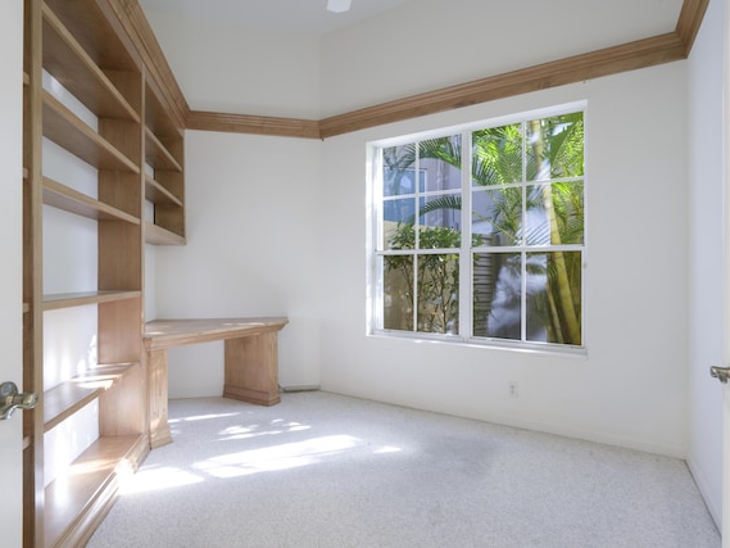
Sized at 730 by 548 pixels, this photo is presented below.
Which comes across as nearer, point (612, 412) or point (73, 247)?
point (73, 247)

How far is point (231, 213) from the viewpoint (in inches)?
164

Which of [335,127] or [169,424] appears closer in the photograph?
[169,424]

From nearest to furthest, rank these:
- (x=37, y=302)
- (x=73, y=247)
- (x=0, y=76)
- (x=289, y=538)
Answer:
(x=0, y=76) < (x=37, y=302) < (x=289, y=538) < (x=73, y=247)

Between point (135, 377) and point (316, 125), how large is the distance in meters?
2.75

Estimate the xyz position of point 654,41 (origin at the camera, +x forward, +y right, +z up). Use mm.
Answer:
(2719, 1795, 1438)

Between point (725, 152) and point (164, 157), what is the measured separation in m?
3.56

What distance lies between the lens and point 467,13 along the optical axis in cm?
349

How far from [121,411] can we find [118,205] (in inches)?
51.0

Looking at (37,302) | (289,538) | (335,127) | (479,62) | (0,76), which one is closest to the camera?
(0,76)

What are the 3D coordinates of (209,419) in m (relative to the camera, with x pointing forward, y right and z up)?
(3.46, -1.23, -1.15)

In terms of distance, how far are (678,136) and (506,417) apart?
2195 mm

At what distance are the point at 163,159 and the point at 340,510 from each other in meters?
2.99

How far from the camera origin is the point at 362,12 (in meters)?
3.92

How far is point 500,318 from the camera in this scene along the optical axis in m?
3.48

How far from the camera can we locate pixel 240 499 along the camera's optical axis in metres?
2.25

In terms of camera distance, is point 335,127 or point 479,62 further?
point 335,127

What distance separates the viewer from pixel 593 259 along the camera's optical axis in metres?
3.00

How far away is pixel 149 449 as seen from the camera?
9.35 ft

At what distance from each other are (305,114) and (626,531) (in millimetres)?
3970

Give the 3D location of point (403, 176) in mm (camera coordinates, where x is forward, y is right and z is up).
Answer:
(3994, 350, 890)

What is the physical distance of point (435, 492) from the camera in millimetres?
2318

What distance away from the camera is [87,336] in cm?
259
